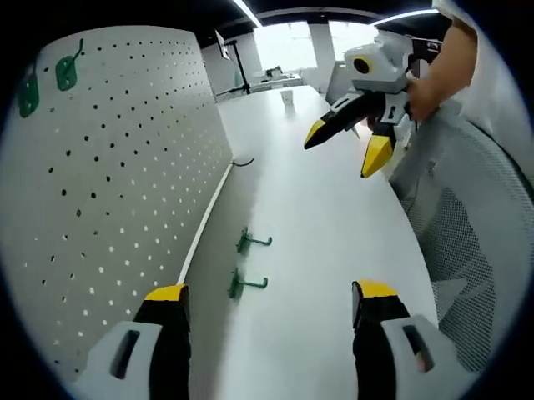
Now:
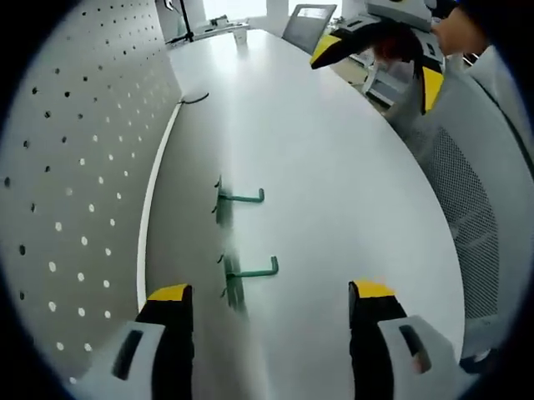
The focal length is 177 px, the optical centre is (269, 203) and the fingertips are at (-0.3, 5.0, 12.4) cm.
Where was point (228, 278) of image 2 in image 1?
[234, 284]
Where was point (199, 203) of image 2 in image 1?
[229, 241]
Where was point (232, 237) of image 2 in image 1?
[245, 264]
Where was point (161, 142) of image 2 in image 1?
[211, 200]
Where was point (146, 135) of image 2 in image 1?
[192, 186]
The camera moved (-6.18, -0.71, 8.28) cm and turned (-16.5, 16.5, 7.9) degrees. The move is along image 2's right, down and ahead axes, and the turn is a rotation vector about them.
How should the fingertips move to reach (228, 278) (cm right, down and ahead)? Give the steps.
Match in image 1: (234, 284)
Lens distortion: too large to triangulate
Depth by eye: about 12.8 cm
Right of the camera: about -3.2 cm
Down from the camera: about 5.9 cm
From the fingertips = (right, down, depth) - fingertips = (-3.2, 5.9, 12.8) - (-0.3, 5.0, 12.4) = (-2.9, 0.9, 0.4) cm
Is that point where the fingertips would close? maybe
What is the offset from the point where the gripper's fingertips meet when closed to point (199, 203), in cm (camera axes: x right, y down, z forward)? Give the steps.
Match in image 1: (229, 241)
Lens distortion: too large to triangulate
Depth by eye: about 16.5 cm
Right of the camera: about -6.8 cm
Down from the camera: about 0.0 cm
From the fingertips = (right, down, depth) - fingertips = (-6.8, 0.0, 16.5) - (-0.3, 5.0, 12.4) = (-6.5, -5.0, 4.1) cm
Is that point where the fingertips would close? no
